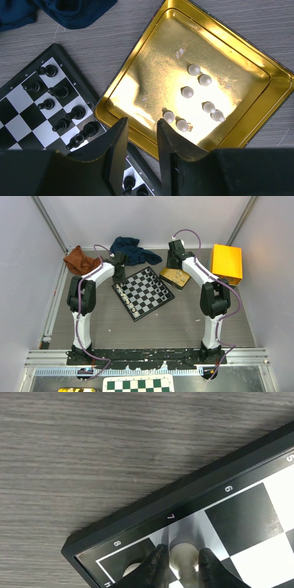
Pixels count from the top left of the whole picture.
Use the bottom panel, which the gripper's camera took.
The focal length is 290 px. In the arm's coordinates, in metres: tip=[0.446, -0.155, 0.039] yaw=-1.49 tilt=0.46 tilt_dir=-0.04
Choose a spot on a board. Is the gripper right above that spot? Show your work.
Board: pixel (251, 462)
Going straight down, the gripper lands at: (182, 550)
Error right in the image ~ 0.033 m
Error up in the image ~ 0.046 m
Image right, in the arm's axes = (cos(yaw), sin(yaw)) = (cos(-1.49), sin(-1.49)) = (0.081, -0.997)
Image up, in the arm's axes = (-sin(yaw), cos(yaw)) = (0.997, 0.081)
Move = error right * image right + error up * image up = 0.033 * (0.081, -0.997) + 0.046 * (0.997, 0.081) = (0.049, -0.029) m
Goal = tip + move = (0.446, -0.155) + (0.049, -0.029) = (0.495, -0.184) m
Distance to move = sqrt(0.049**2 + (-0.029)**2) = 0.057 m
Lined up (within 0.02 m)? 0.057 >= 0.02, so no
